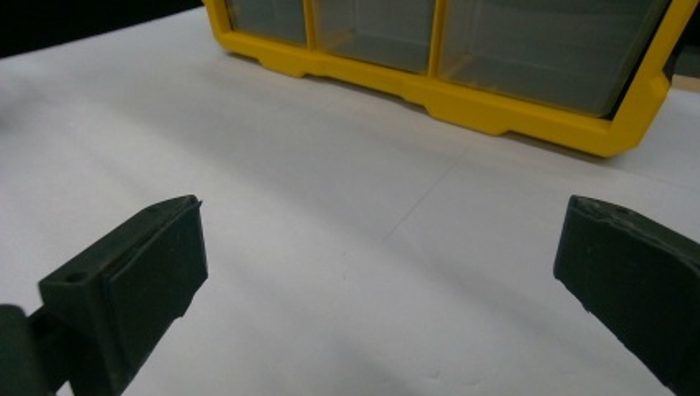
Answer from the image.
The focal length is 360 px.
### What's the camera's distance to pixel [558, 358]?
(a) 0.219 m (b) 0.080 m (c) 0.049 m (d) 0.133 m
d

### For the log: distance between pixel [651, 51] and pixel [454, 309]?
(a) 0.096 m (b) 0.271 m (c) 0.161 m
c

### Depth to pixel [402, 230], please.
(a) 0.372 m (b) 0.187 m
b

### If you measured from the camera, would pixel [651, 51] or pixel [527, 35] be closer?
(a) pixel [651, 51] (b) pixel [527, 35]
a

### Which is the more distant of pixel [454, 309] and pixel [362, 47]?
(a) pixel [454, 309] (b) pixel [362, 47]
b

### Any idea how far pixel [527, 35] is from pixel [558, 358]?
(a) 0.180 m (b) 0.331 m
a

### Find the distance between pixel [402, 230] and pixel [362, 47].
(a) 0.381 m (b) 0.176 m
b

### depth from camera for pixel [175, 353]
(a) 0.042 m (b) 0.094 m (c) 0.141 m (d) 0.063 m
c

